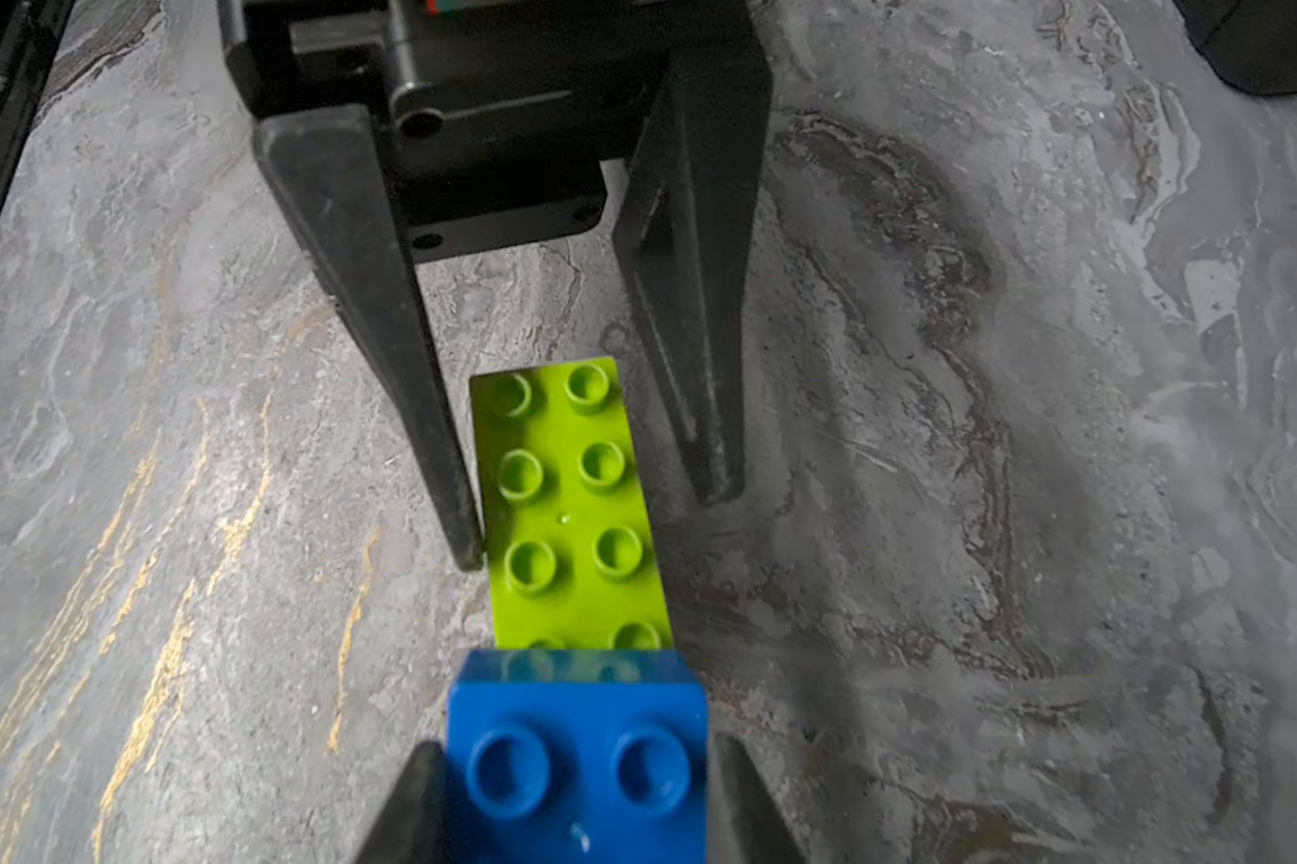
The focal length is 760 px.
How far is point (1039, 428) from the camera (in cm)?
27.2
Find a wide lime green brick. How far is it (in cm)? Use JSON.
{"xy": [574, 564], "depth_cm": 14.2}
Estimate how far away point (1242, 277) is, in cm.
30.3
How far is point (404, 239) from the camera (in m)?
0.147
